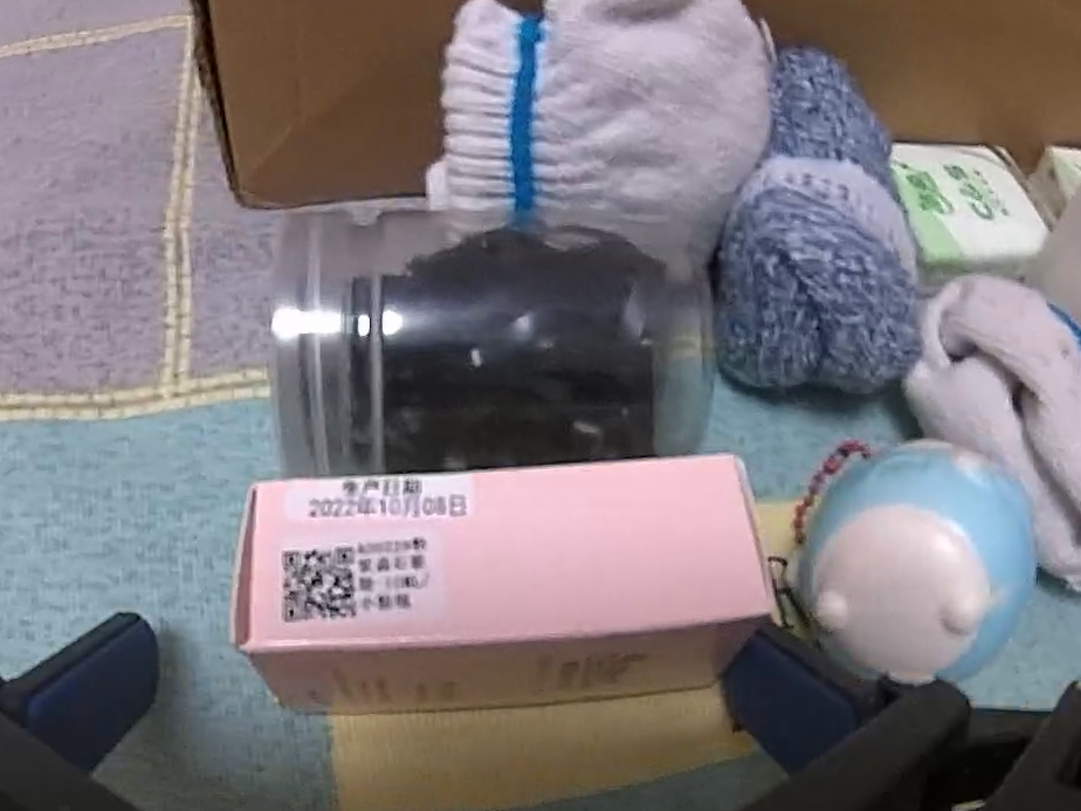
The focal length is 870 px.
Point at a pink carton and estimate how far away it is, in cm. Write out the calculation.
Pixel: (558, 583)
Endpoints: (233, 603), (765, 571)
Size in the image = sqrt((765 - 233)^2 + (603 - 571)^2) = 533 px
Real size ≈ 8.0 cm
Depth = focal length * real size / size in the image = 870 * 8.0 / 533 = 13.1 cm
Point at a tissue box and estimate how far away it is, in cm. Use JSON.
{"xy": [968, 208], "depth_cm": 20.6}
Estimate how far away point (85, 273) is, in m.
0.203
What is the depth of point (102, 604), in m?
0.159
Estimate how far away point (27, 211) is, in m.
0.215
